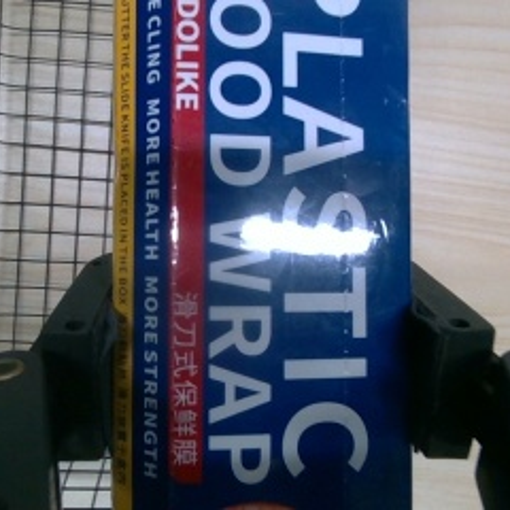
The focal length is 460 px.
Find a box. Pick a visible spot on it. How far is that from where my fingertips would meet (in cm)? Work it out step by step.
Where the fingertips would meet: at (241, 285), depth ≈ 11.4 cm
Box: at (262, 232), depth ≈ 7.6 cm
Ahead = object depth - fingertip depth = 7.6 - 11.4 = -3.8 cm
Right of the fingertips ≈ 0.0 cm
Down from the fingertips ≈ -1.1 cm
Distance = sqrt(ahead^2 + right^2 + down^2) = sqrt((-3.8)^2 + 0.0^2 + (-1.1)^2) = 4.0 cm
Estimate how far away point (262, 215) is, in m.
0.076
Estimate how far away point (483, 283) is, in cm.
22.9
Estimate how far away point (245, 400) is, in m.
0.075
